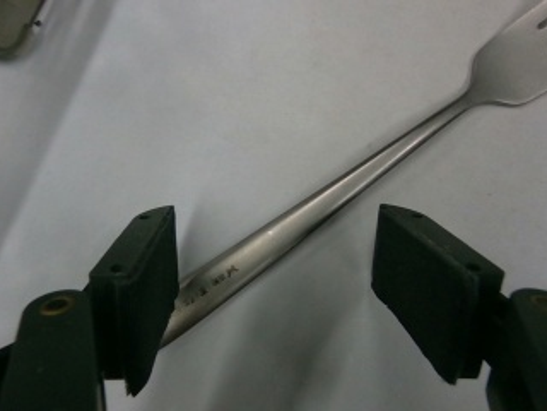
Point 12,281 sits 11.0 centimeters from the camera.
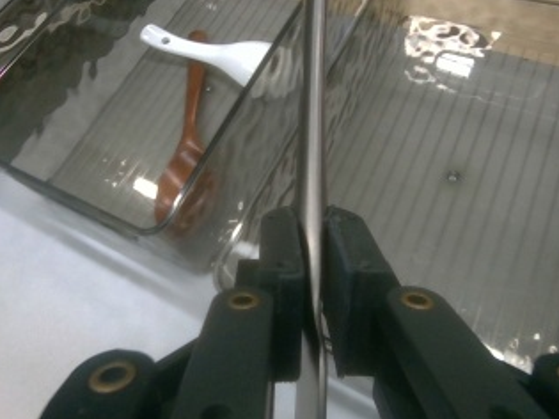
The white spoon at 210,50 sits 29.0 centimeters from the camera.
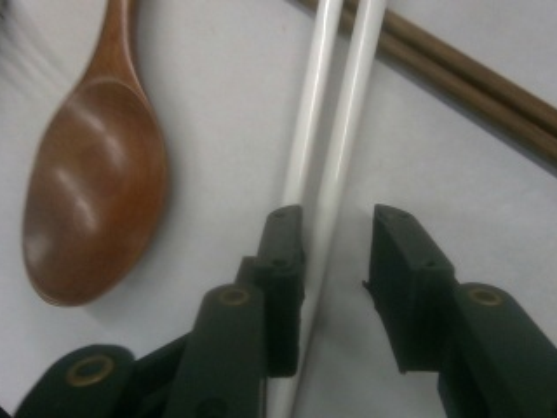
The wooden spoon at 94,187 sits 10.8 centimeters from the camera.
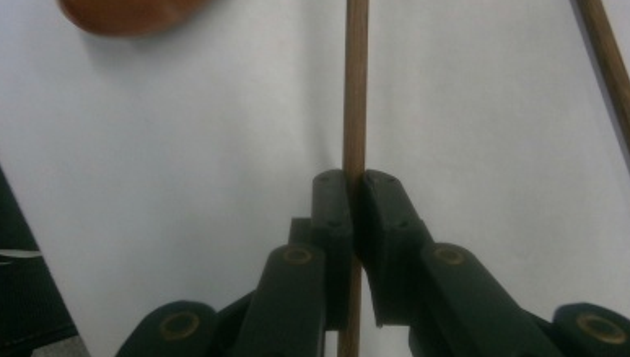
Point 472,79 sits 13.1 centimeters from the camera.
